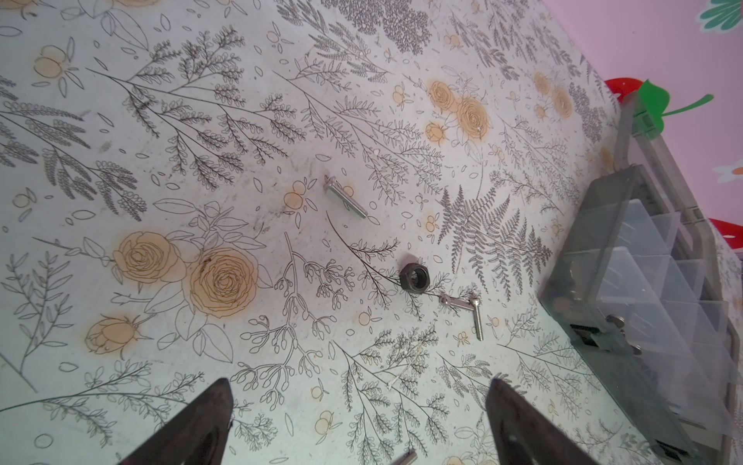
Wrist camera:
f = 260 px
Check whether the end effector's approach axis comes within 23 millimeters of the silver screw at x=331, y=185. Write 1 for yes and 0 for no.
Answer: 0
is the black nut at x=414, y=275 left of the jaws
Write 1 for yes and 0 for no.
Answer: 0
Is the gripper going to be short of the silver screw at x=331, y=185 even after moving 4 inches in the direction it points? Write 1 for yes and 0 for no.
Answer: 1
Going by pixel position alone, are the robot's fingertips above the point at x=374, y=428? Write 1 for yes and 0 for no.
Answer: 1
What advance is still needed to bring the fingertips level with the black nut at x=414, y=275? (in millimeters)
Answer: 111
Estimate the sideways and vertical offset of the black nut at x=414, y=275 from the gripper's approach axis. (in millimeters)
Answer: right: 40 / down: 29
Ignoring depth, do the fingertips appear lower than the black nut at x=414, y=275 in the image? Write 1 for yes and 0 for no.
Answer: 1
